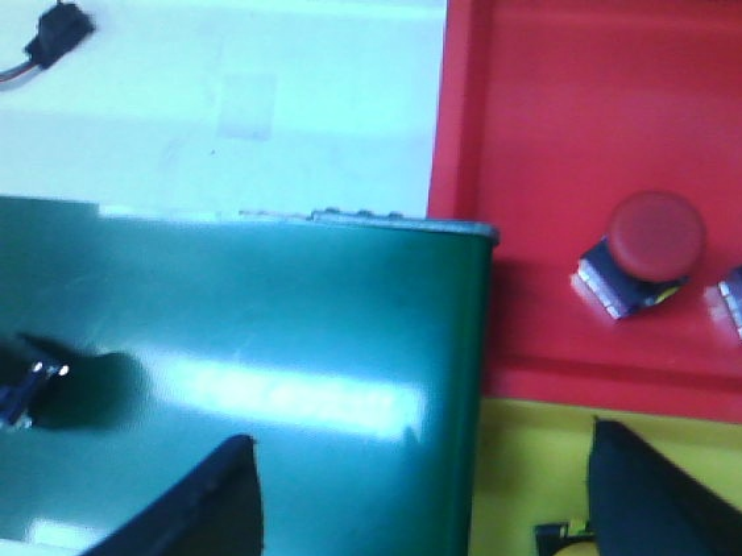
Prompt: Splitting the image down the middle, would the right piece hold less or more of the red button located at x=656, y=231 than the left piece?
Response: more

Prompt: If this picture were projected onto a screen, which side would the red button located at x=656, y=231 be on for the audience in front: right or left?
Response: right

